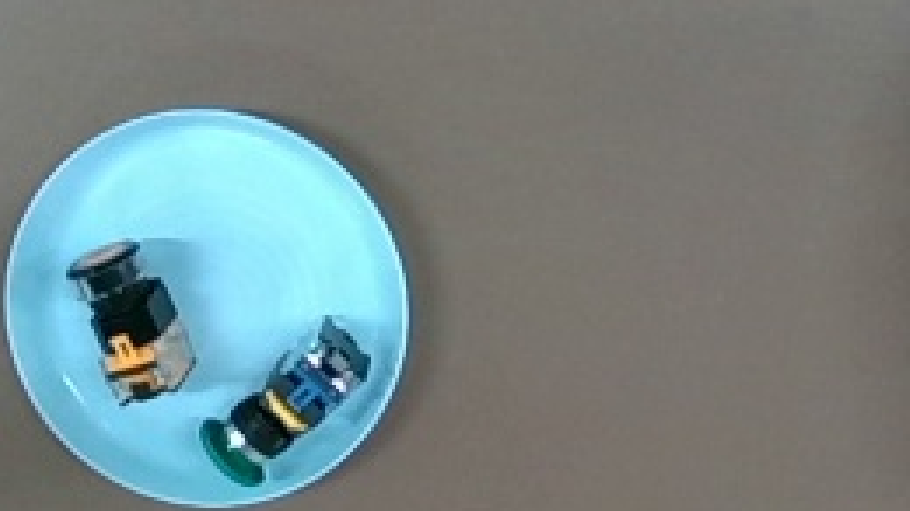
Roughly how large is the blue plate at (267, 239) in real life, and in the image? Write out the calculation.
Real span ≈ 18.3 cm
Opposite edges: (63, 164), (347, 449)
Span in pixels = √((347 − 63)² + (449 − 164)²) = 402 px
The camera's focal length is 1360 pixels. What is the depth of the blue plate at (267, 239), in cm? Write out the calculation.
Depth = focal length × real span ÷ span in pixels = 1360 × 18.3 ÷ 402 = 61.9 cm
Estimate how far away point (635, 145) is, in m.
0.612
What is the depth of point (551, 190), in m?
0.617
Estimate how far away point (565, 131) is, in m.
0.613
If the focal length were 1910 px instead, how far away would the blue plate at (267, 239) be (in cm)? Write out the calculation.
Depth = focal length × real span ÷ span in pixels = 1910 × 18.3 ÷ 402 = 86.9 cm
